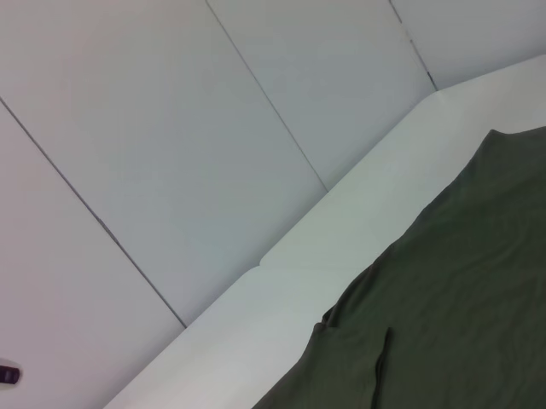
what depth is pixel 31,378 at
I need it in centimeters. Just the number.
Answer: 75.8
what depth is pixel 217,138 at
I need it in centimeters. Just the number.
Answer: 91.5
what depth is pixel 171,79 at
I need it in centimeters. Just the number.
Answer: 87.0
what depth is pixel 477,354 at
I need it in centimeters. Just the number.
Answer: 42.3
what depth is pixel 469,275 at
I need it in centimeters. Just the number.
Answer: 51.7
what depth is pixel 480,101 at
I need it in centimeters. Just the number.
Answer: 93.8
